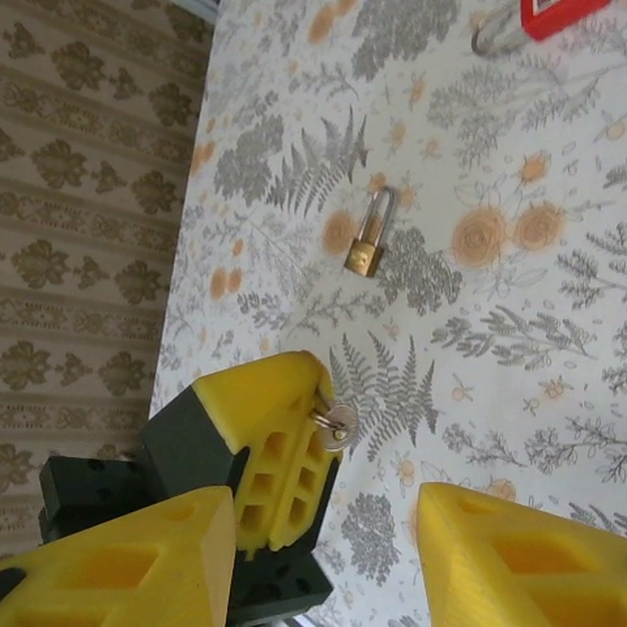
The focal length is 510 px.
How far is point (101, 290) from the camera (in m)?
0.751
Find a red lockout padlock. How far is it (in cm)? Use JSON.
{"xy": [506, 39], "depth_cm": 34.5}
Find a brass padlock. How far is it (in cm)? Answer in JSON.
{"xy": [363, 255], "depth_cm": 40.6}
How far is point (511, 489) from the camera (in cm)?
29.7
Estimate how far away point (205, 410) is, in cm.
16.5
